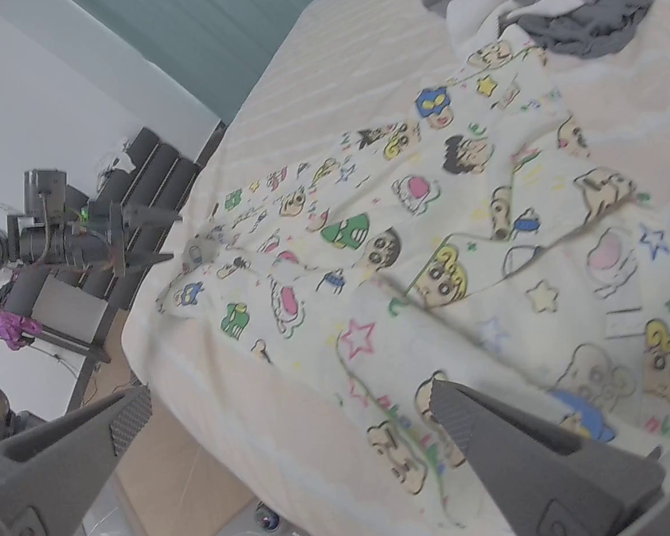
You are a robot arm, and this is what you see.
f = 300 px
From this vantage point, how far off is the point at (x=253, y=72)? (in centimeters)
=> approx. 175.3 cm
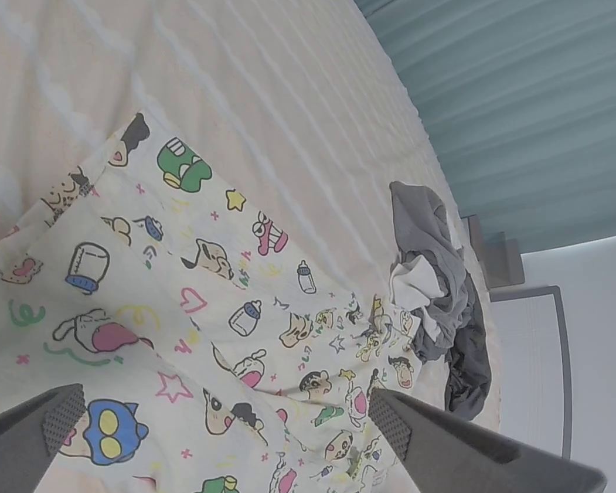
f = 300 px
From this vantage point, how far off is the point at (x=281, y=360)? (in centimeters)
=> approx. 29.2 cm
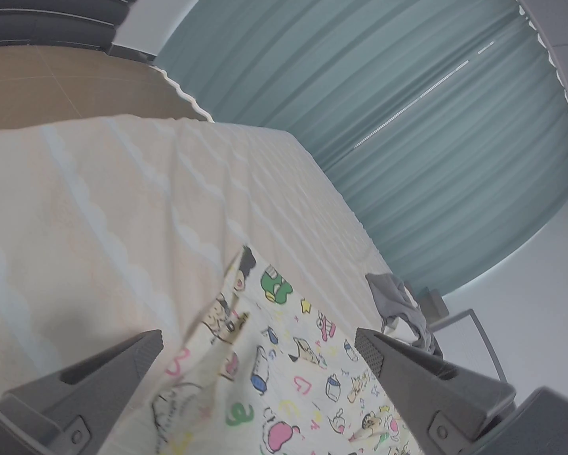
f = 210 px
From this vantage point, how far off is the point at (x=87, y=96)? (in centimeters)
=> approx. 62.2 cm
